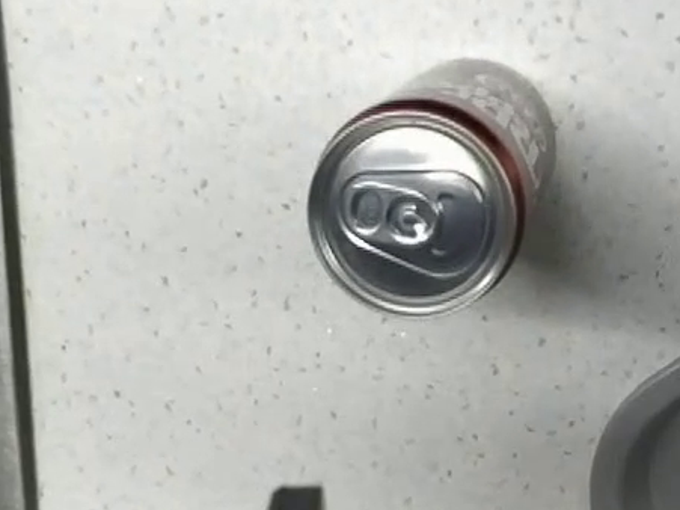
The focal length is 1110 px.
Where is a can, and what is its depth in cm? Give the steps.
Position in the image: (436, 165)
Edges: (331, 140), (527, 224)
Span in pixels = sqrt((527 - 331)^2 + (224 - 140)^2) = 213 px
True span: about 5.3 cm
Depth = focal length * true span / span in pixels = 1110 * 5.3 / 213 = 27.6 cm
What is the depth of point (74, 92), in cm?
39.2
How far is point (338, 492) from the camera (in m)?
0.437
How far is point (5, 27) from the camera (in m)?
0.389
